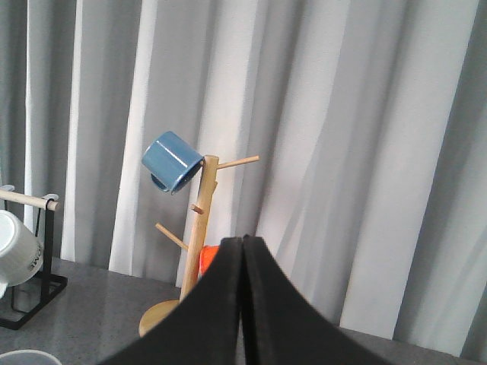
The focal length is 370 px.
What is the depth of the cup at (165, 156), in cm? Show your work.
True size ≈ 7.7 cm
Edge pixels: (152, 143), (189, 180)
Apparent size = √((189 − 152)² + (180 − 143)²) = 52 px
Distance from the camera = focal length × true size ÷ apparent size = 370 × 7.7 ÷ 52 = 54.8 cm
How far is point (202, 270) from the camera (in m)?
0.542
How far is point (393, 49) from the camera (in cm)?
59.1
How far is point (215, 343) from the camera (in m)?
0.061
